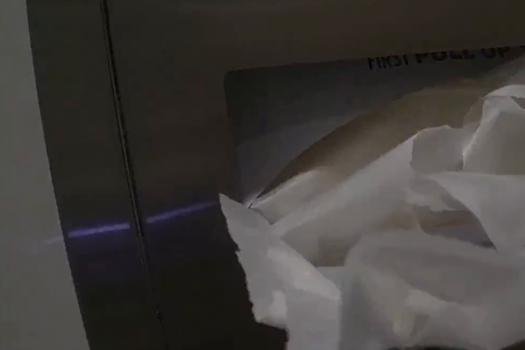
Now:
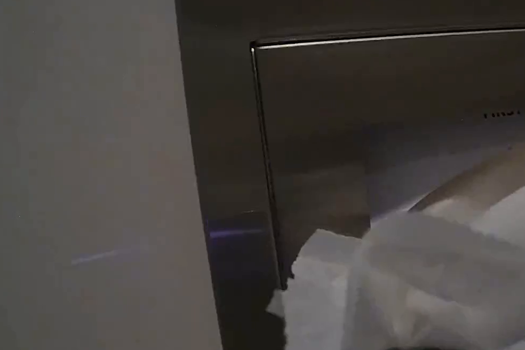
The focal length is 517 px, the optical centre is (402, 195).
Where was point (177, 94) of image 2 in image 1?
[25, 42]
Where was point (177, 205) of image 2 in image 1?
[28, 163]
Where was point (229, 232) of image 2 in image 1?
[81, 192]
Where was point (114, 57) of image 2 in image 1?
out of view
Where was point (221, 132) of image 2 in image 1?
[68, 81]
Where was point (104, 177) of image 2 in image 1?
out of view
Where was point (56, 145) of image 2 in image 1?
out of view
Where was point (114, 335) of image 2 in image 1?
out of view
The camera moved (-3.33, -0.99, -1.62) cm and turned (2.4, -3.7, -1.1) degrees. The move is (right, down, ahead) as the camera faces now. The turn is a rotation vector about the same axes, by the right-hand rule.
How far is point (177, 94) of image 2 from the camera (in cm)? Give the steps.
In image 1: (25, 42)
Lens distortion: too large to triangulate
Depth: about 18.5 cm
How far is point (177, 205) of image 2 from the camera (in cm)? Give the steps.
In image 1: (28, 163)
Lens distortion: too large to triangulate
Depth: about 18.8 cm
